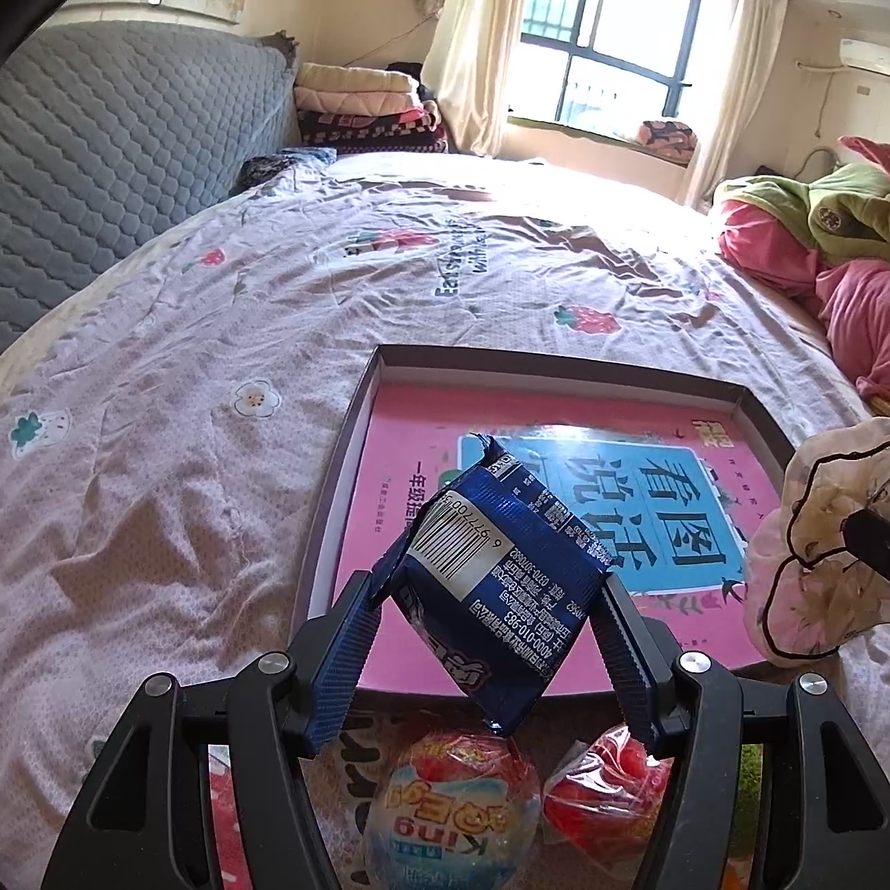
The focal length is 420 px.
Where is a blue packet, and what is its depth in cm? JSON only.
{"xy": [497, 576], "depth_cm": 10.1}
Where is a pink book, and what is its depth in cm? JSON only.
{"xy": [668, 483], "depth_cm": 25.6}
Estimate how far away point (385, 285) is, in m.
0.388
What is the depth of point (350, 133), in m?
1.234
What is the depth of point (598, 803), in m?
0.091
